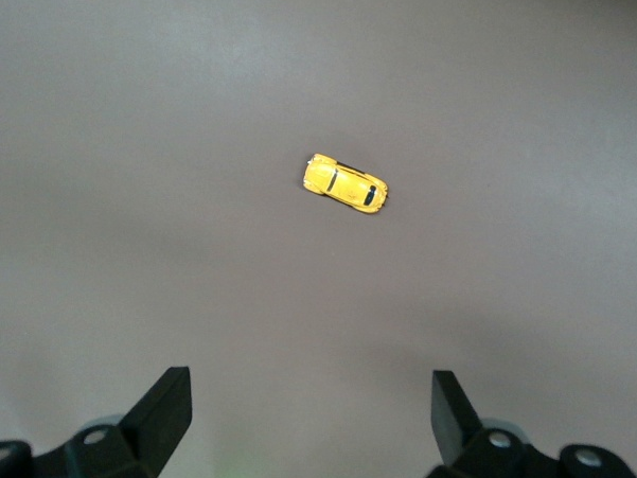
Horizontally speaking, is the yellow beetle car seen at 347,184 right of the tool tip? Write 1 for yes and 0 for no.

1

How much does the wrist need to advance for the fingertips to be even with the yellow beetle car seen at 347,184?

34.8 cm

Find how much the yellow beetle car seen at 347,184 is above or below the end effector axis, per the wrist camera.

up 7.4 cm

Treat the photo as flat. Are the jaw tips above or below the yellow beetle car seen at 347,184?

below

